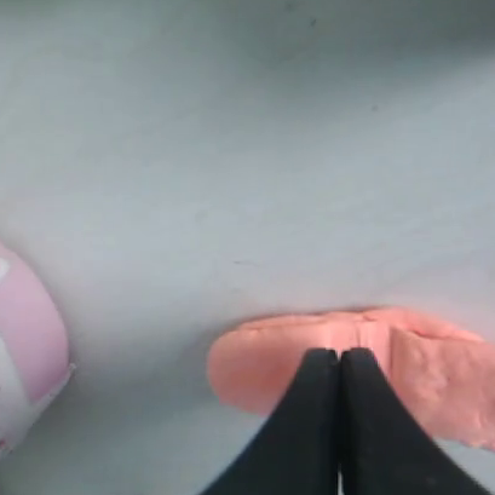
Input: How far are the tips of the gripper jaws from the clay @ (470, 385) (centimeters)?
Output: 2.8 cm
